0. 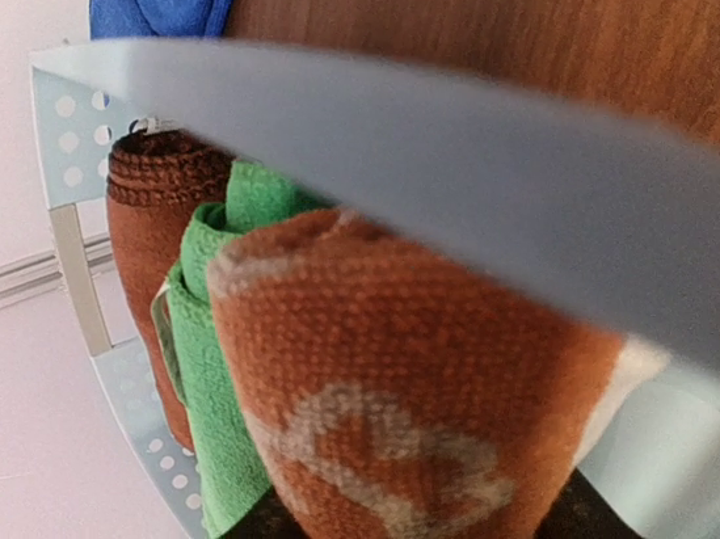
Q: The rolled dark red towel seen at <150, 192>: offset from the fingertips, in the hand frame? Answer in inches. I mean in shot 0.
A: 3.6 in left, 1.9 in up, 2.1 in forward
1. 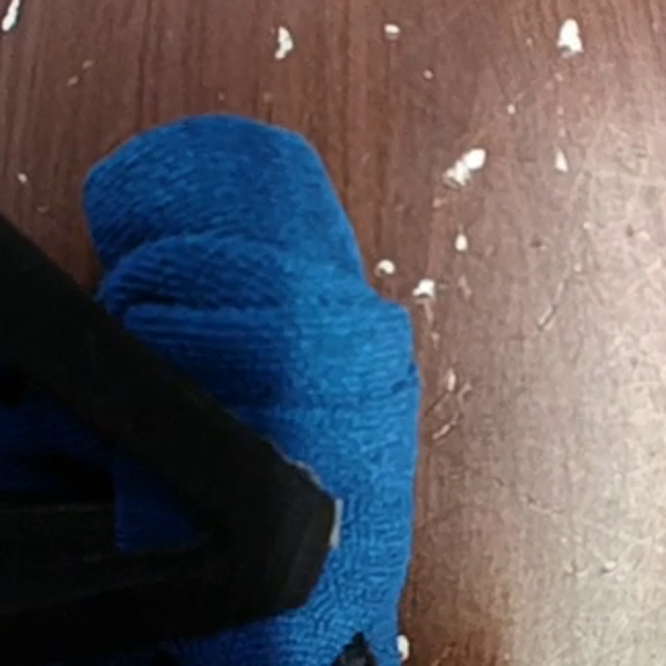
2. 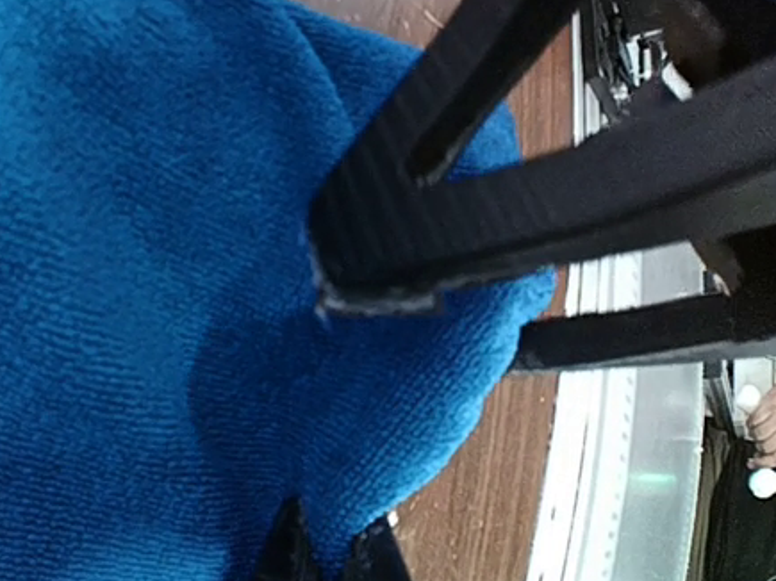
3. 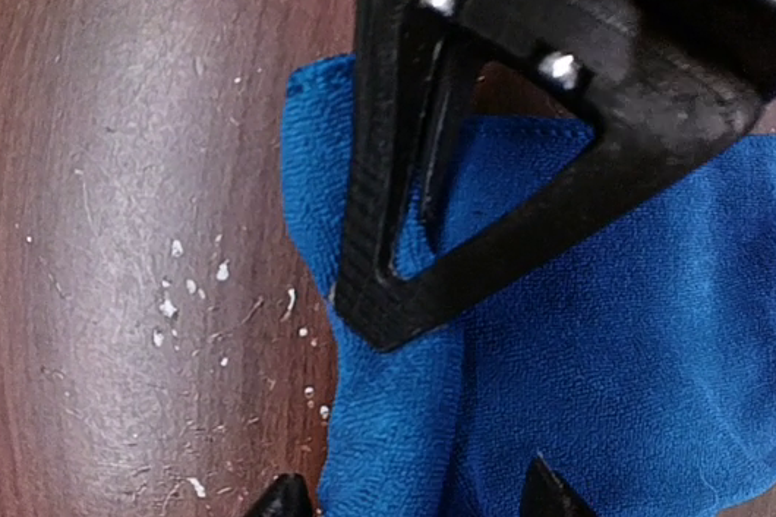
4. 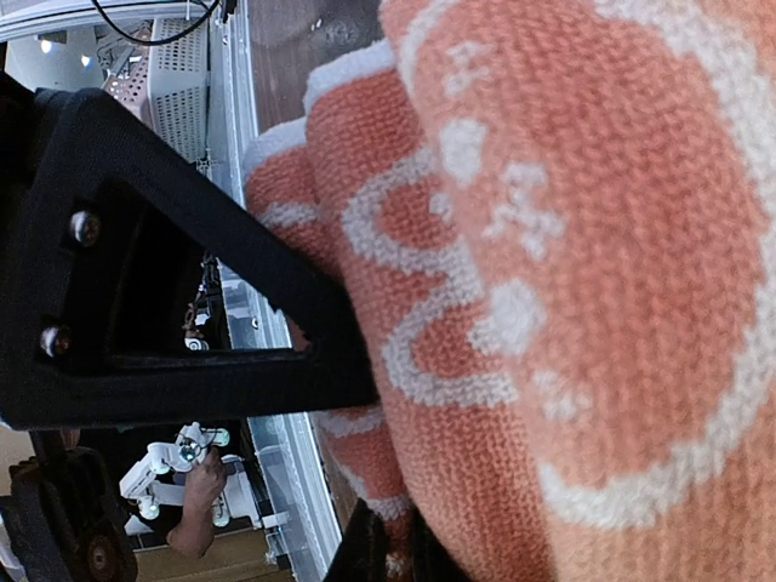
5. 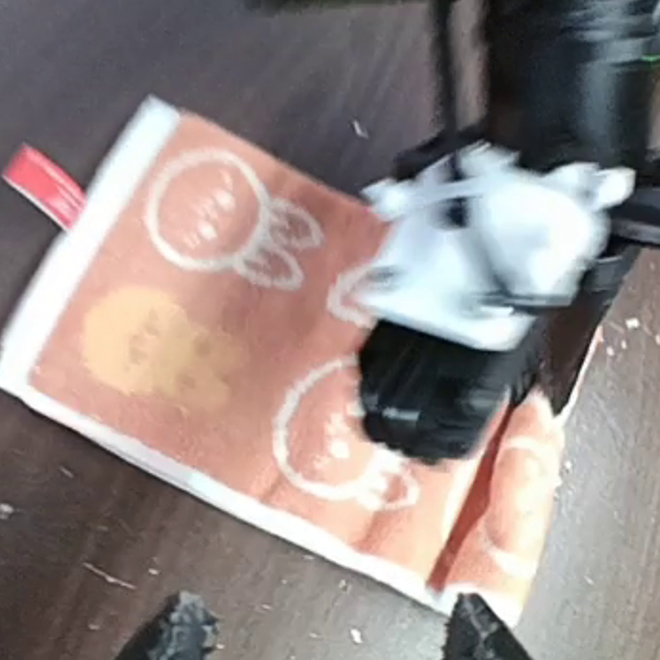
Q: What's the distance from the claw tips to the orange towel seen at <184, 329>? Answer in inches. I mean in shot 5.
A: ~5.9 in
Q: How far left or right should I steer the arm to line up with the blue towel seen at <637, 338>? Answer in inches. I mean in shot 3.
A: 2.4 in right
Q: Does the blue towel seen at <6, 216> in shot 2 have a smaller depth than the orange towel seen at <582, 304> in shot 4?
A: nope
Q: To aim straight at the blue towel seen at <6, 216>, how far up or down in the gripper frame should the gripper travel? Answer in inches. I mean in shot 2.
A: 2.3 in up
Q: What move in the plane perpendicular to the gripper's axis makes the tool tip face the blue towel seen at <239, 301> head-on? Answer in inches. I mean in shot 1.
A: 0.1 in left, 2.1 in up
